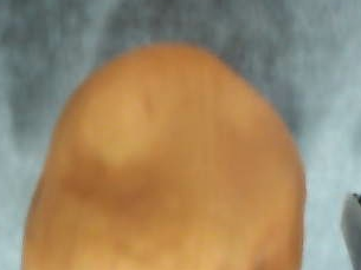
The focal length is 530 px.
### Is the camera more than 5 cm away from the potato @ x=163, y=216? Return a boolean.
True

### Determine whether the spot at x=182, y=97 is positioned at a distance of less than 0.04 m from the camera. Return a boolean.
False

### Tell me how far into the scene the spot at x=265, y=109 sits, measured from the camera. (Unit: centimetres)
I'd say 10.2 cm.

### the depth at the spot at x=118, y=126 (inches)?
I'd say 3.8 in.

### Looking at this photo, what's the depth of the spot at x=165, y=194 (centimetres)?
The camera is 9.3 cm from the spot at x=165, y=194.

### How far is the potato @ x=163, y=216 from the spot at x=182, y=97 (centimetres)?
About 2.1 cm, straight-line.

